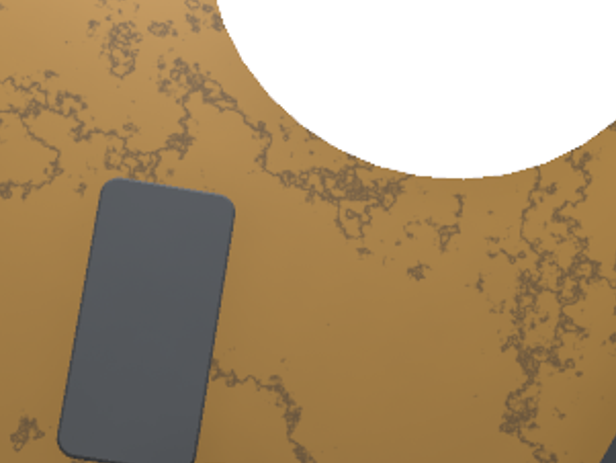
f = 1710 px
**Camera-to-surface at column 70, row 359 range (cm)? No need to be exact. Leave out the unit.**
88

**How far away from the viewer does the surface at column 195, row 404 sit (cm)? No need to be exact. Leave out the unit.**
88

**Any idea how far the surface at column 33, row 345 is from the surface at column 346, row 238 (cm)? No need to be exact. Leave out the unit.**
17

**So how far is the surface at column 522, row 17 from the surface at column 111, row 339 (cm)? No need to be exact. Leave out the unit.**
29

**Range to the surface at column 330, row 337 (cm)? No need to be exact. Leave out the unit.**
90

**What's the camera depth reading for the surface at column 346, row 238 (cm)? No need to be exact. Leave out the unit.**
91

